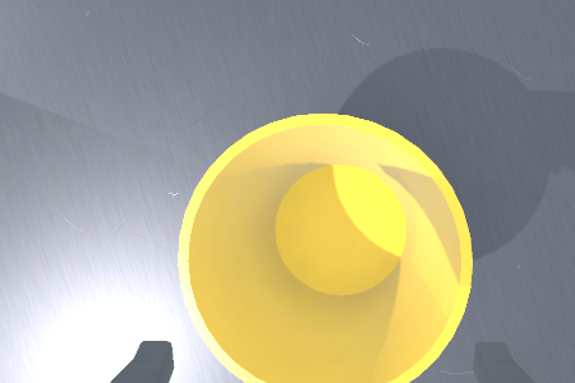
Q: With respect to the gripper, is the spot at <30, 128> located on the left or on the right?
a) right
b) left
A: b)
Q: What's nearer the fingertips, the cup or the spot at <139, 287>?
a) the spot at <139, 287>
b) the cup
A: b)
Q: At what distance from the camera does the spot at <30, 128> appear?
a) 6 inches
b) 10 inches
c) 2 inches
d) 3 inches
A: b)
